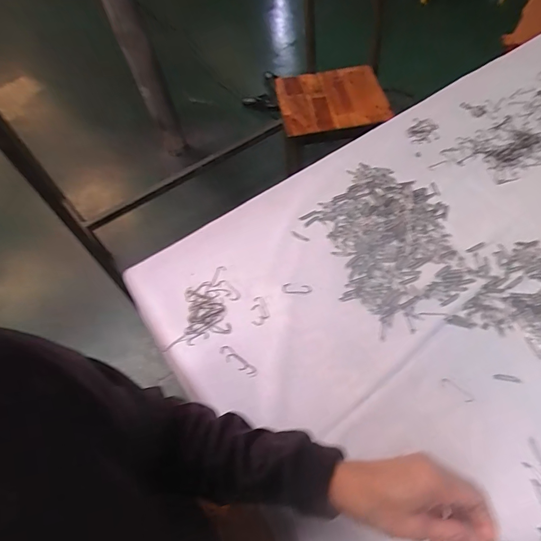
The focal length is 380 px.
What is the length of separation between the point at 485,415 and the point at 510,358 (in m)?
0.090

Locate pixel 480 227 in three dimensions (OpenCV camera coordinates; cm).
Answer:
(34.0, -6.9, 59.4)

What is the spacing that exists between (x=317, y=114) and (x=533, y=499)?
0.969 meters

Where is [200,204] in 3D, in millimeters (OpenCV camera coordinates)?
(-272, -258, 1534)

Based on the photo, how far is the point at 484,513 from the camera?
27.6cm

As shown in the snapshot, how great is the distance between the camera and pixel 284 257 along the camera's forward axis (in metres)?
0.606

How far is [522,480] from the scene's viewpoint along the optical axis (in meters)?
0.395

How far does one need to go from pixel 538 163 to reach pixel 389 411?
0.542 metres

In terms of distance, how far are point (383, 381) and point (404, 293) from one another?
14.1cm

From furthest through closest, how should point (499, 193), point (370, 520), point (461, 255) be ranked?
1. point (499, 193)
2. point (461, 255)
3. point (370, 520)

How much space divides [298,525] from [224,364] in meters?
0.212

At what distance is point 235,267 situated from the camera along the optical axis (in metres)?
0.613

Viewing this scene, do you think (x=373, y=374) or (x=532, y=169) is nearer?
(x=373, y=374)

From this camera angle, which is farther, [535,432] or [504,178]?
[504,178]

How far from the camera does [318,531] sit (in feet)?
1.319

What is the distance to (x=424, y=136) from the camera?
739 mm

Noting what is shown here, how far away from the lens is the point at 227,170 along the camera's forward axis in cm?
142.3

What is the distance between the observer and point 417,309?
52.8cm

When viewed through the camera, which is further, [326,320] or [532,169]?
[532,169]

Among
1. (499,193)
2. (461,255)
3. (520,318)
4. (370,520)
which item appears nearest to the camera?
(370,520)

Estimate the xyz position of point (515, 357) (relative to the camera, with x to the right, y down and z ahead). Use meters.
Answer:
(0.323, 0.115, 0.474)

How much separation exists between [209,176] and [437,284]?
3.522 ft

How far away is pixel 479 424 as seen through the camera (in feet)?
1.420
